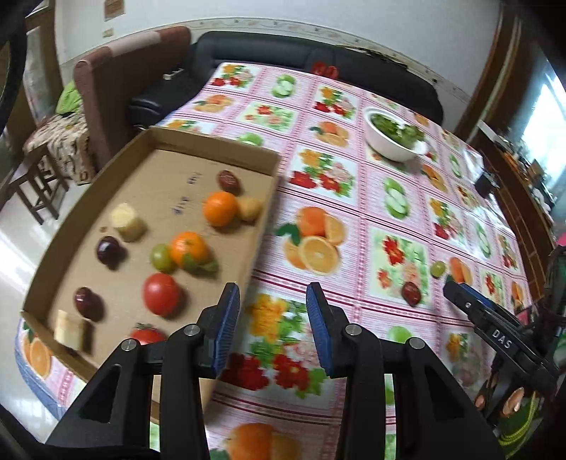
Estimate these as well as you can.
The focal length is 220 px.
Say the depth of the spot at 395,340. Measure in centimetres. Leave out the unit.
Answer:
18.3
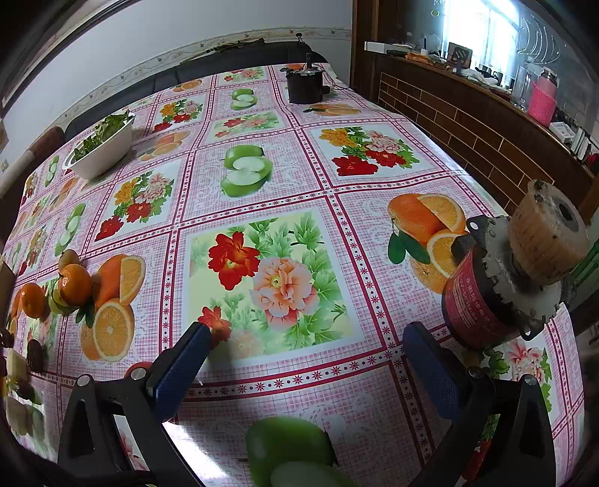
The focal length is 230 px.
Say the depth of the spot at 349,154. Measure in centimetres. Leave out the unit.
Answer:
20.5
